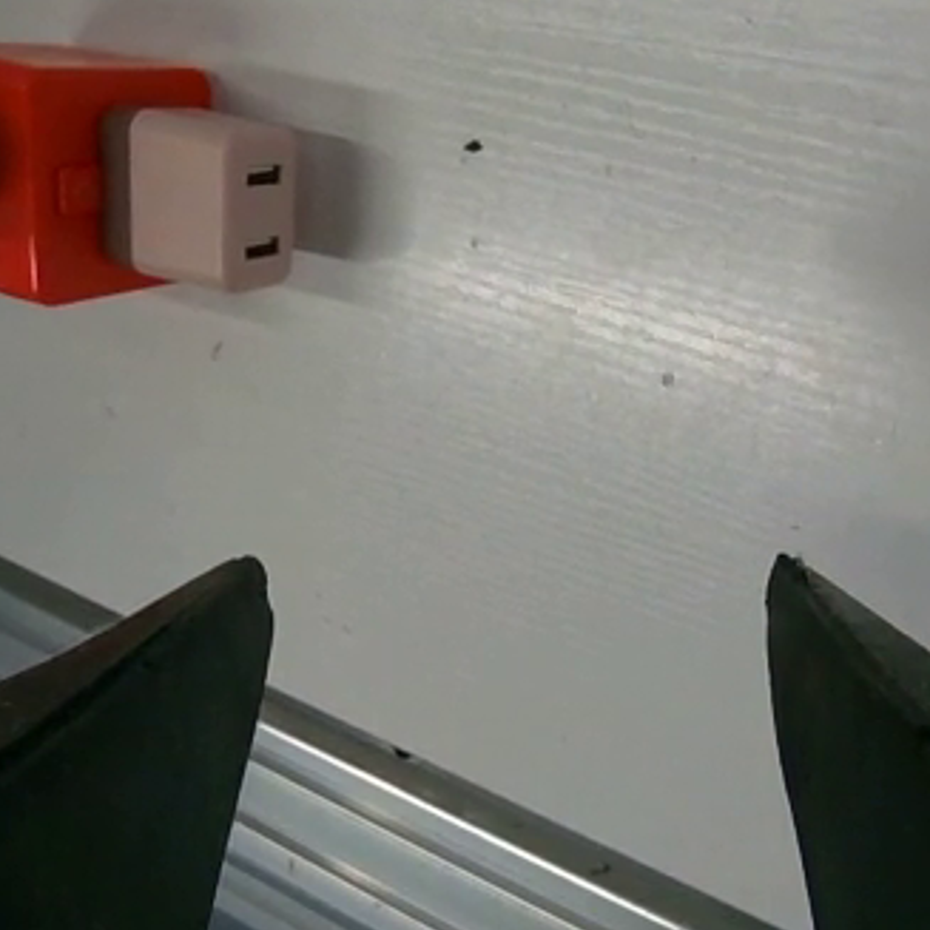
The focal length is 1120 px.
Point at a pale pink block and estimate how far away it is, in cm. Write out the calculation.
Pixel: (197, 180)
Edge pixels: (109, 196), (294, 203)
Apparent size = sqrt((294 - 109)^2 + (203 - 196)^2) = 185 px
Real size: about 4.7 cm
Depth = focal length * real size / apparent size = 1120 * 4.7 / 185 = 28.5 cm
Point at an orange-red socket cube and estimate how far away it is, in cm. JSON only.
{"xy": [32, 240], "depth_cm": 27.3}
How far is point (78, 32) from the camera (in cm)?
32.8
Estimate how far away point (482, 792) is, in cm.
33.2
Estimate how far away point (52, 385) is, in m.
0.38
